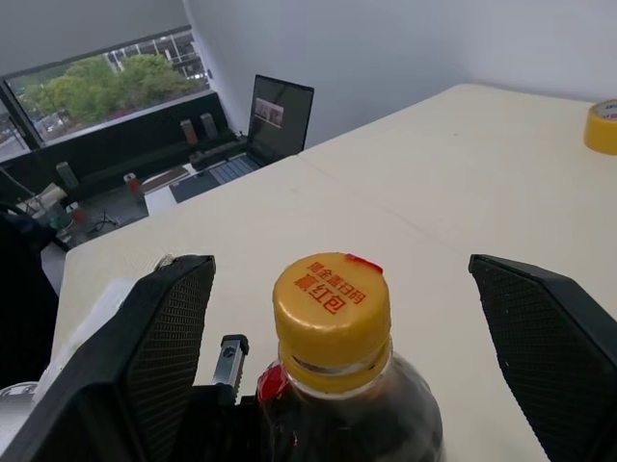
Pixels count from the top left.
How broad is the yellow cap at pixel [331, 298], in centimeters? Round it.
It's about 3 cm across.
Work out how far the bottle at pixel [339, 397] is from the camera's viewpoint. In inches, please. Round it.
About 4 in from the camera.
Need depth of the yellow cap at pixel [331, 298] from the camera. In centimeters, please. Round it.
9 cm from the camera.
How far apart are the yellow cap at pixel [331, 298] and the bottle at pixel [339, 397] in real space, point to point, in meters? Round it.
Around 0.03 m, point to point.
